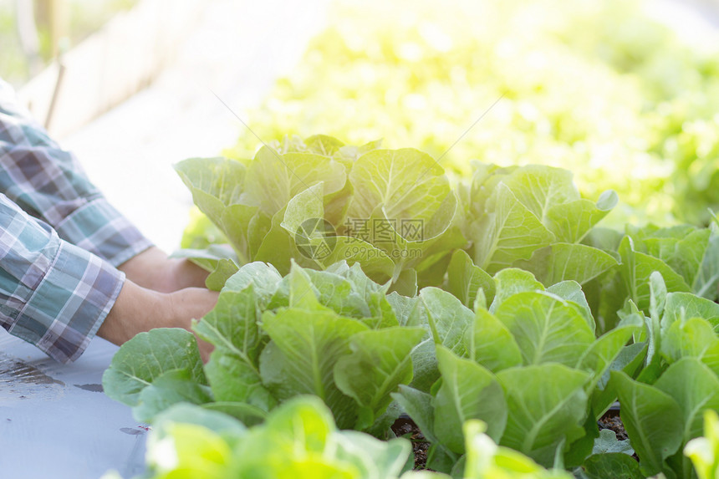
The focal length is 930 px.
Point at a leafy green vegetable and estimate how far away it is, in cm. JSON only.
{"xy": [284, 350], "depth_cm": 75.4}
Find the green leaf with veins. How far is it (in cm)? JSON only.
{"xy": [308, 357], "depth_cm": 75.2}
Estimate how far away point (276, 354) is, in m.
0.77
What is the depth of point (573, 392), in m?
0.72
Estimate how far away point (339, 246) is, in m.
0.90
